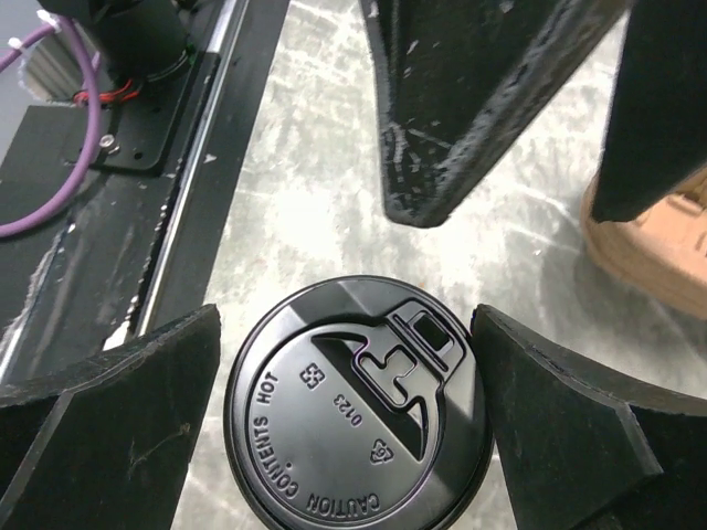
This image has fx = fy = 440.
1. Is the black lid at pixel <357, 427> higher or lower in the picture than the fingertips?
The black lid at pixel <357, 427> is lower in the picture.
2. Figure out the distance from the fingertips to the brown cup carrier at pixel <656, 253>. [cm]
The gap is 15.4 centimeters.
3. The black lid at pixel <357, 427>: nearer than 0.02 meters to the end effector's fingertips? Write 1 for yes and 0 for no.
0
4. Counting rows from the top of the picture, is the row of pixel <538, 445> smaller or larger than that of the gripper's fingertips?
The row number is larger for pixel <538, 445>.
